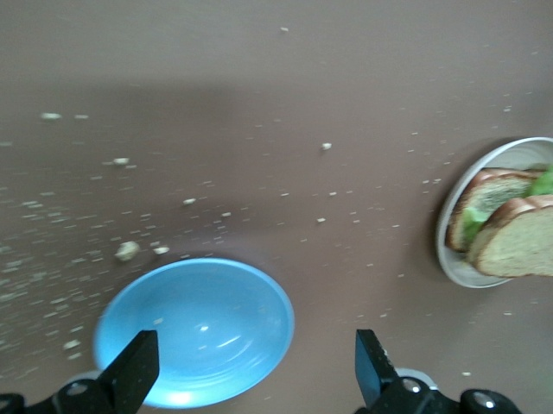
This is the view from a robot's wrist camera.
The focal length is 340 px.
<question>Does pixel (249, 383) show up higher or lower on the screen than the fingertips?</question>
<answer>Pixel (249, 383) is lower in the picture.</answer>
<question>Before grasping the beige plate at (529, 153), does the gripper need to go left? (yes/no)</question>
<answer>no</answer>
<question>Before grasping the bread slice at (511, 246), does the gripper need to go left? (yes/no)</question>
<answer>no</answer>
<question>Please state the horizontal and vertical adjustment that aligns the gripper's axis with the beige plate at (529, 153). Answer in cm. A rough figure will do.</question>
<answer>The gripper should go 30 cm to the right and 11 cm up.</answer>
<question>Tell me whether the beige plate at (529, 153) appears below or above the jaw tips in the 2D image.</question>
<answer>The beige plate at (529, 153) appears above the jaw tips in the 2D image.</answer>
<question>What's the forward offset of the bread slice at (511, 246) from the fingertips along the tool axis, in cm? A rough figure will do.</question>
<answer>About 20 cm, forward only.</answer>
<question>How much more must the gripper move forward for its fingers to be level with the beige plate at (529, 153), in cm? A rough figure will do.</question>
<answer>About 23 cm.</answer>
